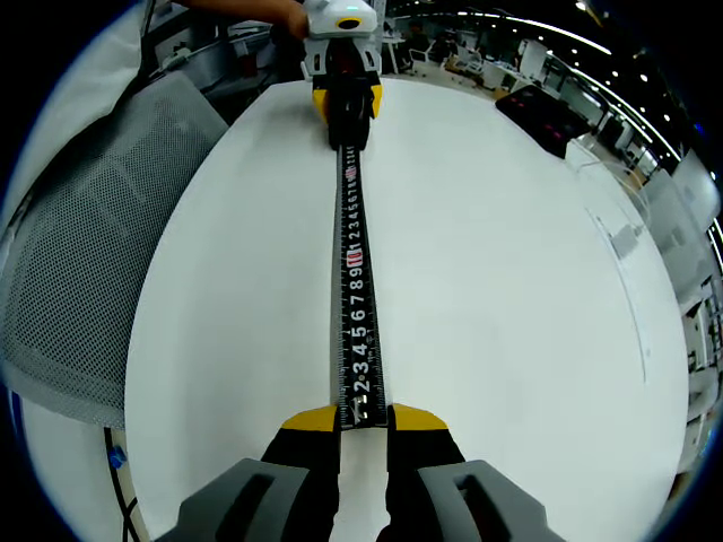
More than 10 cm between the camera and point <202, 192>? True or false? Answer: True.
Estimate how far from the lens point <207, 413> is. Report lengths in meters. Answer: 0.113 m.
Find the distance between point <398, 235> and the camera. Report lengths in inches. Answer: 6.9 in.
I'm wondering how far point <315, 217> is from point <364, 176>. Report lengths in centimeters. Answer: 6.3 cm.
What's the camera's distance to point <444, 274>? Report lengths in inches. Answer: 6.4 in.
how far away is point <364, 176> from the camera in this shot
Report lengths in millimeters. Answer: 205 mm.
